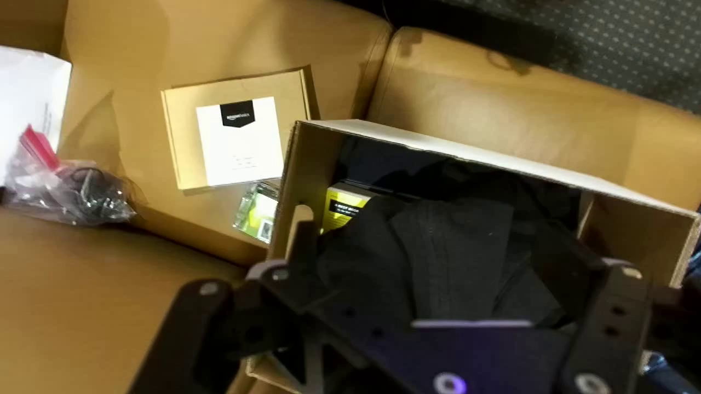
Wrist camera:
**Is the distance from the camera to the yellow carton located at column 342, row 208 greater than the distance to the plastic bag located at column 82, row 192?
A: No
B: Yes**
A

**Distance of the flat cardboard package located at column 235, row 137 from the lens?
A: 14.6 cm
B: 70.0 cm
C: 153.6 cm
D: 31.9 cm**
B

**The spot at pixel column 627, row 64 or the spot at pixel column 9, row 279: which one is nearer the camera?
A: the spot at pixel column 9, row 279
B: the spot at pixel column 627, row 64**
A

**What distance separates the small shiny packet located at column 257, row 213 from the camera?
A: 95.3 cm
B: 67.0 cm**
B

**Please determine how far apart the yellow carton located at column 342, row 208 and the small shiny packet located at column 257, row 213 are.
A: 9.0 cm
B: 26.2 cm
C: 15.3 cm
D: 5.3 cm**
C

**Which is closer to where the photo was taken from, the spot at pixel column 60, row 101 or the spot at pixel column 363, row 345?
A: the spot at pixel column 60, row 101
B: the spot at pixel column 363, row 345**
B

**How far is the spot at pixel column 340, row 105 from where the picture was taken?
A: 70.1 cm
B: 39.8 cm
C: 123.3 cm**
A

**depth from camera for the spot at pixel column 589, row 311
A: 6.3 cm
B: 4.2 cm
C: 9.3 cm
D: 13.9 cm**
C

